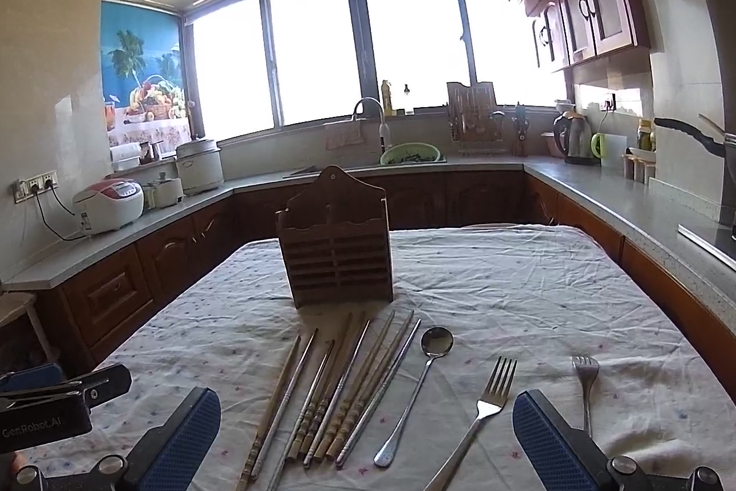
Is the slatted holder more than 280 mm in width? Reply YES or NO.
NO
Estimate the camera's range to the slatted holder.
It's roughly 449 mm from the lens.
Tell me: the spoon or the fork at (x=493, y=400), which is nearer the camera?
It's the fork.
